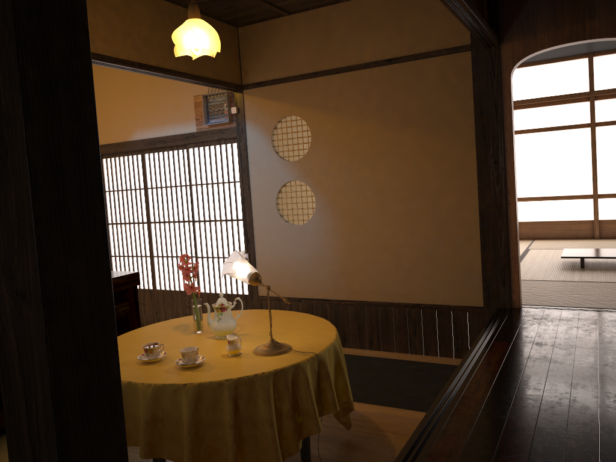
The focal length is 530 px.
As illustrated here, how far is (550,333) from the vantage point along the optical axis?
344 cm

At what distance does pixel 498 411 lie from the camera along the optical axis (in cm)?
239

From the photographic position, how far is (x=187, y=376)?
237 centimetres

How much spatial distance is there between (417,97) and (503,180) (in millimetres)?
961

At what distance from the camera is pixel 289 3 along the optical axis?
4.53m

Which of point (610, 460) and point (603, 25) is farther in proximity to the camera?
point (603, 25)

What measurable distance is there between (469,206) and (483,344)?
4.14 feet

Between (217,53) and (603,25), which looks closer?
(603,25)

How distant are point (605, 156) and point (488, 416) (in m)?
10.5

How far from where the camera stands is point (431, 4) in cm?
422

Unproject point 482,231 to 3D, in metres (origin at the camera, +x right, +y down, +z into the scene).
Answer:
(1.36, 0.12, 4.18)

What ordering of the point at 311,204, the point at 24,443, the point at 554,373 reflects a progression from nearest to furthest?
the point at 24,443, the point at 554,373, the point at 311,204

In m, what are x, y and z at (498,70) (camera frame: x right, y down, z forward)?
(1.43, -1.10, 4.02)

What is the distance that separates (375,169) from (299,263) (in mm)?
1161

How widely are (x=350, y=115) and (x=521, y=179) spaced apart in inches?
328

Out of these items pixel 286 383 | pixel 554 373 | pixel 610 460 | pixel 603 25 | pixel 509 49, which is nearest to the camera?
pixel 610 460

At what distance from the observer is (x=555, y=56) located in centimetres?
748

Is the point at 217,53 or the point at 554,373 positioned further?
the point at 217,53

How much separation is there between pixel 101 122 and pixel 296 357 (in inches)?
179

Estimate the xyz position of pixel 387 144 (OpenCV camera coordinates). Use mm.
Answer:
(666, -597, 4490)

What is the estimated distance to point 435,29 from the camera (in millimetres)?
4220

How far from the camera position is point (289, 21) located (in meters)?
4.83

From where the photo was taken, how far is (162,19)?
4197 mm
